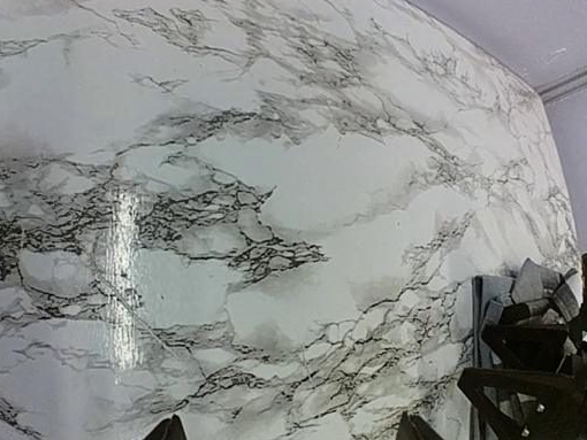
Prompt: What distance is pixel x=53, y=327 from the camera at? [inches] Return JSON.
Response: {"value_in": 6.3}

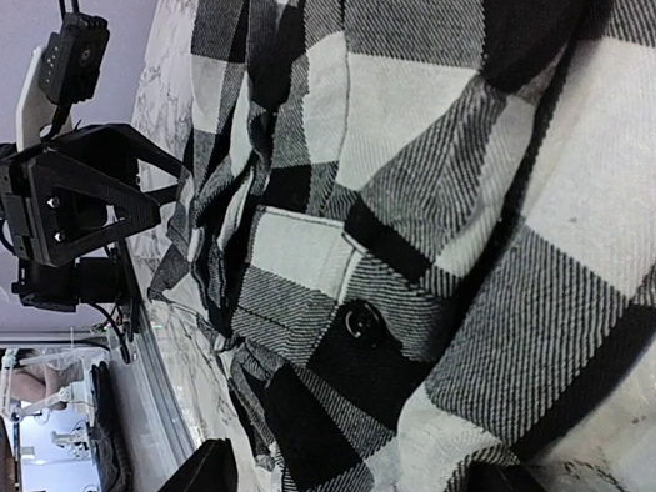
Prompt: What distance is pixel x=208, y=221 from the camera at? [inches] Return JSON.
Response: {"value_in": 6.9}

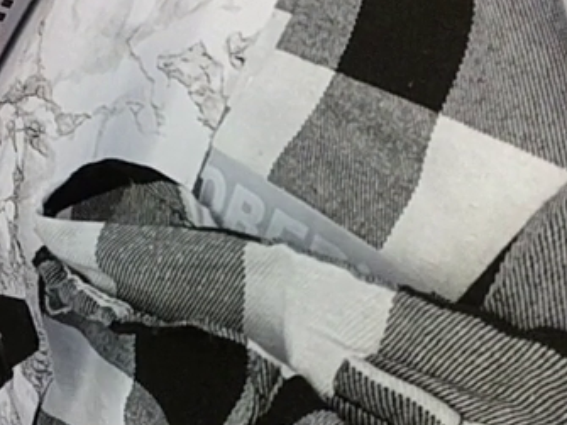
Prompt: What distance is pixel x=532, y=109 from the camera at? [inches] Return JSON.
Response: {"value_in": 4.2}

